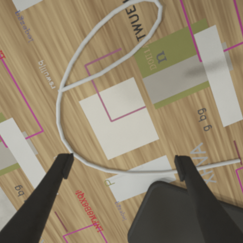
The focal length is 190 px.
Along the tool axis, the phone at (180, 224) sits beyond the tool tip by 4 cm.
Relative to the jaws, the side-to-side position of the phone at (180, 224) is 6 cm to the right.
